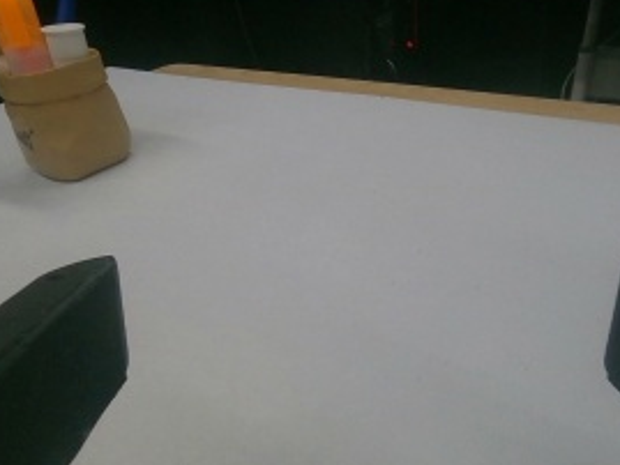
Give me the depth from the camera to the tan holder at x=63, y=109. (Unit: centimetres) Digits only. 33
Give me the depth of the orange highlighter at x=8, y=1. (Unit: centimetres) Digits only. 31
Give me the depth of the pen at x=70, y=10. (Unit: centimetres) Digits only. 37
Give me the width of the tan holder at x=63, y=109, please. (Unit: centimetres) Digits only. 7
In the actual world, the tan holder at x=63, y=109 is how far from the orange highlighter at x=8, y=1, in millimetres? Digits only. 71
